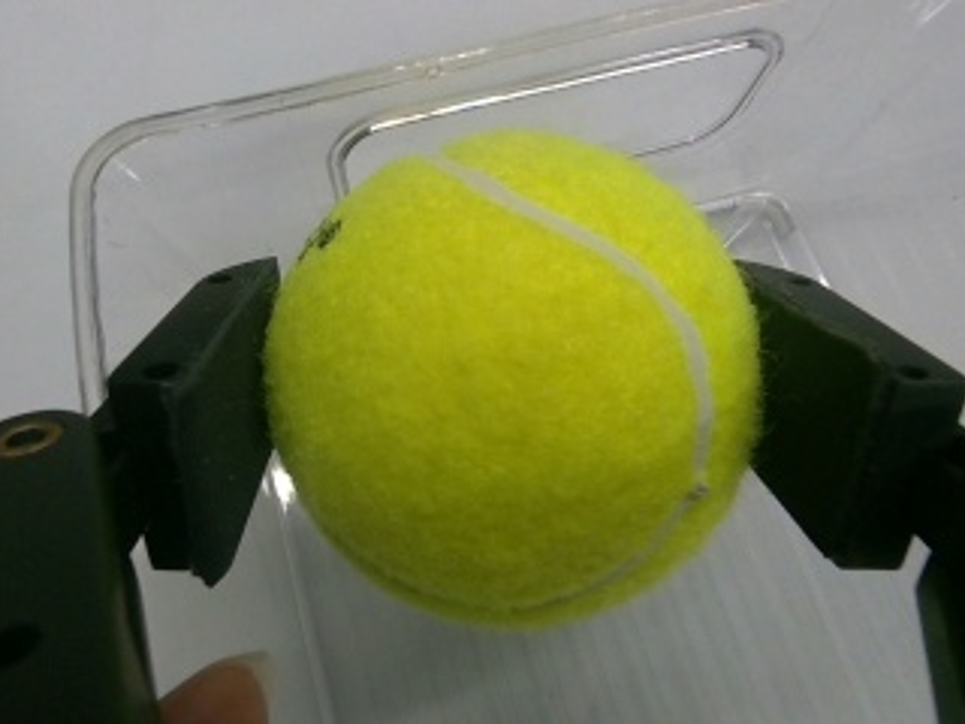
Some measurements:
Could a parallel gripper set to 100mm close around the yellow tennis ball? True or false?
true
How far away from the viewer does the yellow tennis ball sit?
73mm
